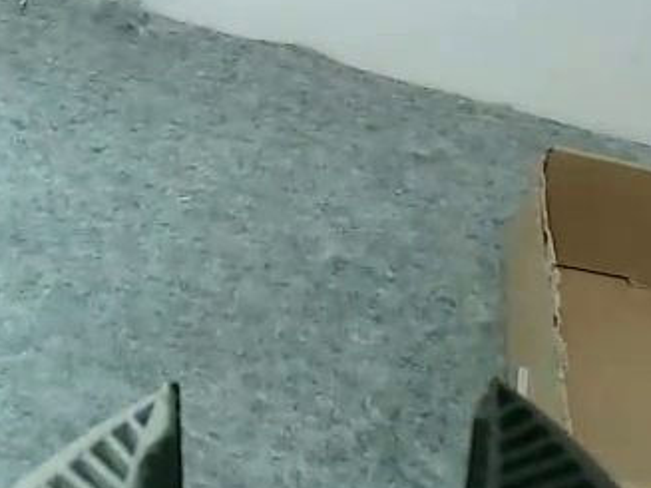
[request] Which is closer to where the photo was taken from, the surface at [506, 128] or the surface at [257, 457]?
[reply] I'd say the surface at [257, 457].
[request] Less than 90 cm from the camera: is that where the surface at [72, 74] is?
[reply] Yes.
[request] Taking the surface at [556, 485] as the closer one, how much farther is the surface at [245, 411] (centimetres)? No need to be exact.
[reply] Roughly 21 cm farther from the camera.
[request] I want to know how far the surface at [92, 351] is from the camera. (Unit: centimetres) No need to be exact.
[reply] Roughly 33 cm from the viewpoint.
